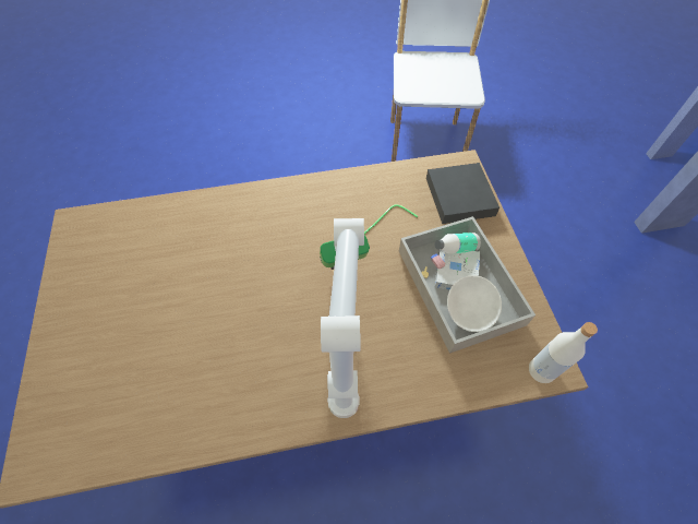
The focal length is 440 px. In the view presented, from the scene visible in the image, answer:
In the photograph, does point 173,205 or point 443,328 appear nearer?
point 443,328

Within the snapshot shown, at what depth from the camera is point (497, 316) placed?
1322 mm

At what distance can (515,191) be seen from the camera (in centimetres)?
243.7

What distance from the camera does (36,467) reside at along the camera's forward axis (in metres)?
1.14

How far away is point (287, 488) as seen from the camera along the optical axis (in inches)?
65.72

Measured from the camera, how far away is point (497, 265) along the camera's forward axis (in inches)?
54.68

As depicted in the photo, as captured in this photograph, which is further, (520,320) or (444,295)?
(444,295)

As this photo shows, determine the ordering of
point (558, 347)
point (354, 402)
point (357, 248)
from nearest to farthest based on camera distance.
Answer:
point (357, 248), point (558, 347), point (354, 402)

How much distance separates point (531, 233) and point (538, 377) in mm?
1226

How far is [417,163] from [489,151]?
1096mm

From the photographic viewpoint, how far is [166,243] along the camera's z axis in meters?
1.50

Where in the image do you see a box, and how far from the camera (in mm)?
[456,268], 1407 mm

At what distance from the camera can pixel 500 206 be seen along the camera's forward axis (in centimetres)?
158.6

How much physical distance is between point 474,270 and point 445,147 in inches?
55.54

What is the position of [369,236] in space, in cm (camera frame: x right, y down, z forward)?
(6.9, -8.8, 151.9)

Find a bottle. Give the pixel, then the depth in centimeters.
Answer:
(459,242), 139.1 centimeters

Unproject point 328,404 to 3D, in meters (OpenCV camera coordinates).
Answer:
(-0.054, 0.382, 1.190)

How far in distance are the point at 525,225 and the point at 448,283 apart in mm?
1148

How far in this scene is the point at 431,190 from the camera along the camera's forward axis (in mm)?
1611
